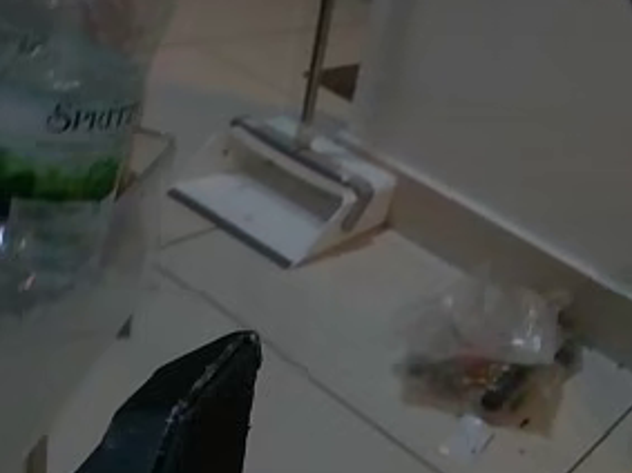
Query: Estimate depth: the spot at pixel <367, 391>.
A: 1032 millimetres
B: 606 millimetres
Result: A
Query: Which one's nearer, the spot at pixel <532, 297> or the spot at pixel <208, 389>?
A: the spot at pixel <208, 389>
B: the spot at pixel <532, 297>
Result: A
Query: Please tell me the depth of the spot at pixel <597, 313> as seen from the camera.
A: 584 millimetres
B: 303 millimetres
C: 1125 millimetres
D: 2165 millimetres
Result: C
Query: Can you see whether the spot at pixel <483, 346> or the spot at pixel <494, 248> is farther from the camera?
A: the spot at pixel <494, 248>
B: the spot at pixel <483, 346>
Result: A
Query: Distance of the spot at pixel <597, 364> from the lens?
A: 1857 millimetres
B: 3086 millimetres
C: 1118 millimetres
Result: C
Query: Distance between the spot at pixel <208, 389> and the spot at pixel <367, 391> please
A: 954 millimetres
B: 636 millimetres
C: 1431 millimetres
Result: A
